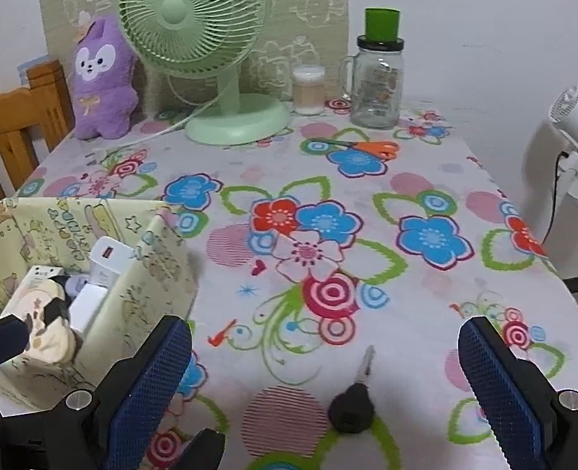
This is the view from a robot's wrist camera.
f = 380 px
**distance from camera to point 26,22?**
54.1 centimetres

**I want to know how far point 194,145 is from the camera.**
55.4 centimetres

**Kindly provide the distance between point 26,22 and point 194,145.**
49.0 centimetres

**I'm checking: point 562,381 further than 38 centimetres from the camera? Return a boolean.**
false

